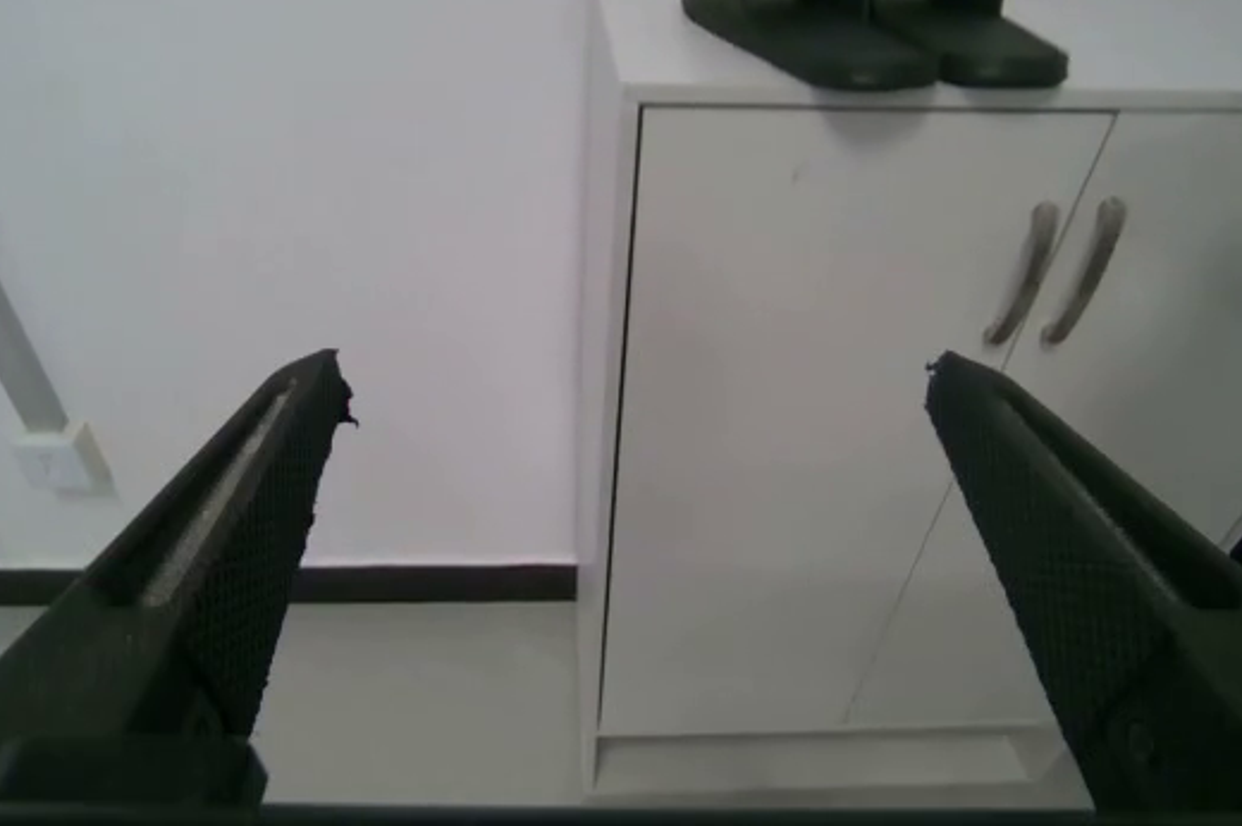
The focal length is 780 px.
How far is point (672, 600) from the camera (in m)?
0.623
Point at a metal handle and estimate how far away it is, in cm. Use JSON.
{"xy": [1044, 216], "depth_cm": 41.8}
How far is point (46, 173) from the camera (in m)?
0.657
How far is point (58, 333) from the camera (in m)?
0.750
